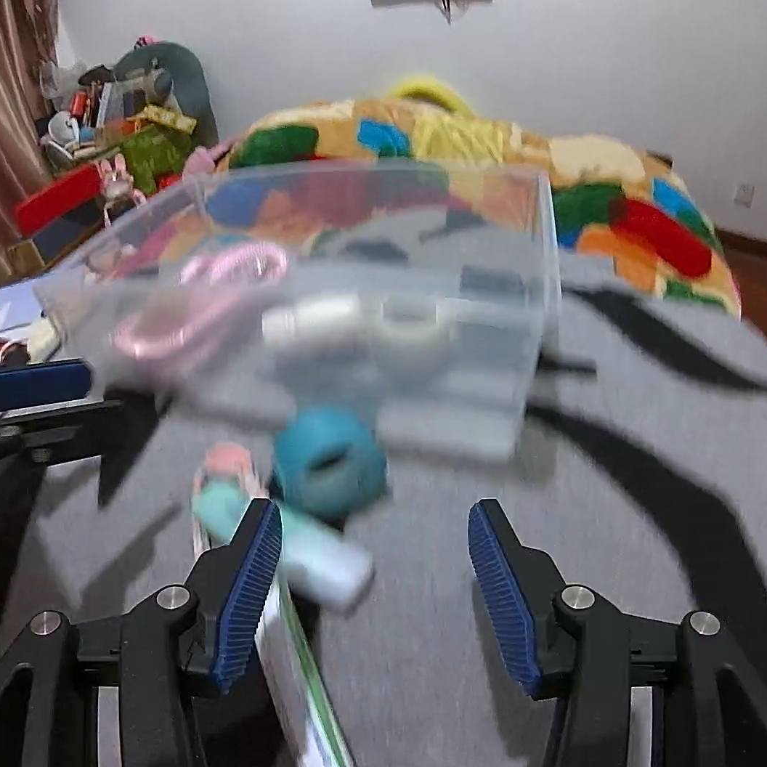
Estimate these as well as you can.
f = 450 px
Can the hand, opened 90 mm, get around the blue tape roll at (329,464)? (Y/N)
Y
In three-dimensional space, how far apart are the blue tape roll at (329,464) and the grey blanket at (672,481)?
139 mm
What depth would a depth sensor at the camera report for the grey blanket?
152 mm
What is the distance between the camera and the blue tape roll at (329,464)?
150 mm
